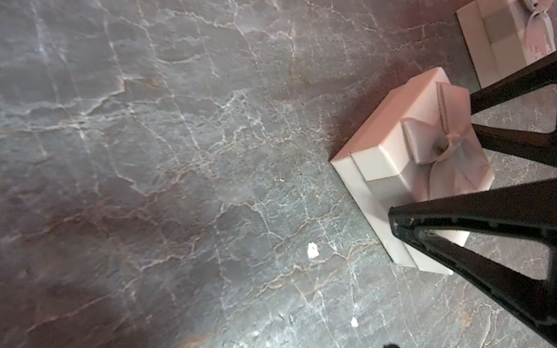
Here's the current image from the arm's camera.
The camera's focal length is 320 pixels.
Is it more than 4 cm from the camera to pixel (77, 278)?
Yes
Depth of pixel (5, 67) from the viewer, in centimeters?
About 10.4 cm.
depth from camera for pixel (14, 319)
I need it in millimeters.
It's roughly 96 mm from the lens.
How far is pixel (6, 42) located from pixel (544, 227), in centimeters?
Straight line: 17.6 cm.
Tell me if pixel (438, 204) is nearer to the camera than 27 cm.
Yes
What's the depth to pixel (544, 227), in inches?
Roughly 3.8 in.
